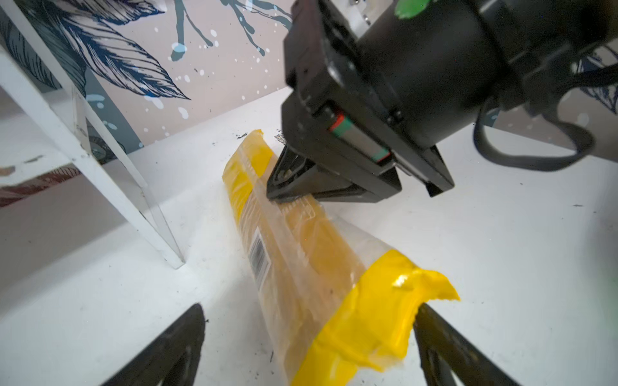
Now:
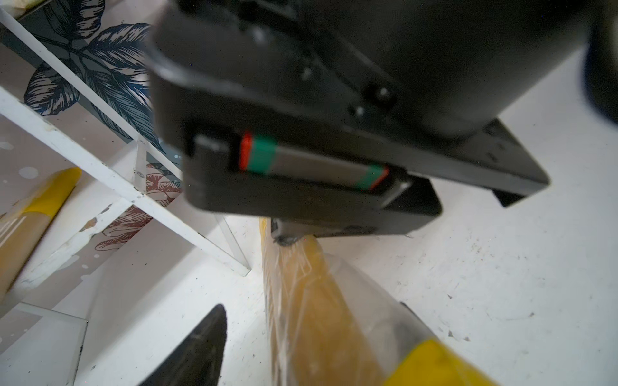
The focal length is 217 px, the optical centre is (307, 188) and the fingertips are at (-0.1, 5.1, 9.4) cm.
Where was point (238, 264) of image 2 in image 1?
[173, 254]
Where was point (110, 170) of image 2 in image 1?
[56, 117]
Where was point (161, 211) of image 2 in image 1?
[104, 178]
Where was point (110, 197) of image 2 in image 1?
[39, 147]
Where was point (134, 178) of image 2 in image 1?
[77, 133]
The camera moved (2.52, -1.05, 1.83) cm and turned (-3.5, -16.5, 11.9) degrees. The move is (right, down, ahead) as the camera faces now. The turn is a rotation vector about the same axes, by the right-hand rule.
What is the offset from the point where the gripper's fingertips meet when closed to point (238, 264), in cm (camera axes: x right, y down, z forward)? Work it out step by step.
In image 1: (173, 254)
Lens distortion: small
Without the rotation = (173, 254) rotated by (3.5, 16.5, -11.9) degrees = (262, 250)
Disparity in x = 262 - 238 = 24 px
Pixels from centre = 262 - 307 = -45 px
Depth = (focal length × move right - pixels from centre × move ahead) / disparity = (217 × 2.52 - (-45) × 1.83) / 24 = (546.84 - (-82.35)) / 24 = 629.19 / 24 = 26.2 cm
Right of the camera ≈ -8.4 cm
Down from the camera ≈ 8.6 cm
From the fingertips = (right, down, depth) - fingertips = (-8.4, 8.6, 26.2) - (-0.1, 5.1, 9.4) = (-8.3, 3.5, 16.8) cm
Between the fingers? no
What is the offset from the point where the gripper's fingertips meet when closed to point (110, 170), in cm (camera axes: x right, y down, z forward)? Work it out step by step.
In image 1: (56, 117)
Lens distortion: small
Without the rotation = (56, 117) rotated by (3.5, 16.5, -11.9) degrees = (158, 157)
Disparity in x = 158 - 110 = 48 px
Pixels from centre = 158 - 307 = -149 px
Depth = (focal length × move right - pixels from centre × move ahead) / disparity = (217 × 2.52 - (-149) × 1.83) / 48 = (546.84 - (-272.67)) / 48 = 819.51 / 48 = 17.1 cm
Right of the camera = (x - centre x) × depth / focal length = (110 - 307) × 17.1 / 217 = -15.5 cm
Down from the camera = (y - centre y) × depth / focal length = (170 - 188) × 17.1 / 217 = -1.4 cm
From the fingertips = (right, down, depth) - fingertips = (-15.5, -1.4, 17.1) - (-0.1, 5.1, 9.4) = (-15.4, -6.5, 7.7) cm
Between the fingers? no
